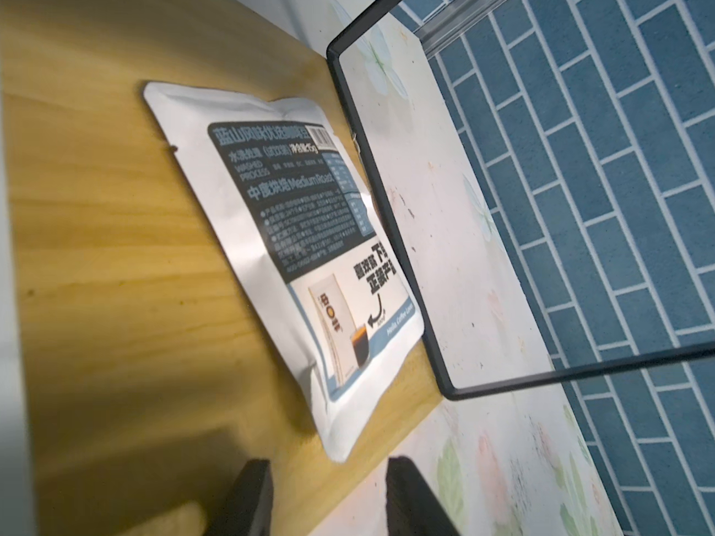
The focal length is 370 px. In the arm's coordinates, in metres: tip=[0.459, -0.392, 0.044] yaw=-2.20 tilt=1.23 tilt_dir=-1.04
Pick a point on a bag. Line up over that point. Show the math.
Bag: pixel (264, 162)
Where the gripper would land: (276, 468)
Error right in the picture: about -0.027 m
Error up in the picture: about 0.082 m
Picture right, in the arm's axes = (cos(yaw), sin(yaw)) = (cos(-2.20), sin(-2.20)) = (-0.589, -0.808)
Picture up, in the arm's axes = (-sin(yaw), cos(yaw)) = (0.808, -0.589)
Move = error right * picture right + error up * picture up = -0.027 * (-0.589, -0.808) + 0.082 * (0.808, -0.589) = (0.082, -0.026) m
New position = tip + move = (0.459, -0.392) + (0.082, -0.026) = (0.541, -0.418) m
Distance to move = sqrt(0.082^2 + (-0.026)^2) = 0.086 m
Lined up to begin with (within 0.02 m)? 0.086 >= 0.02, so no
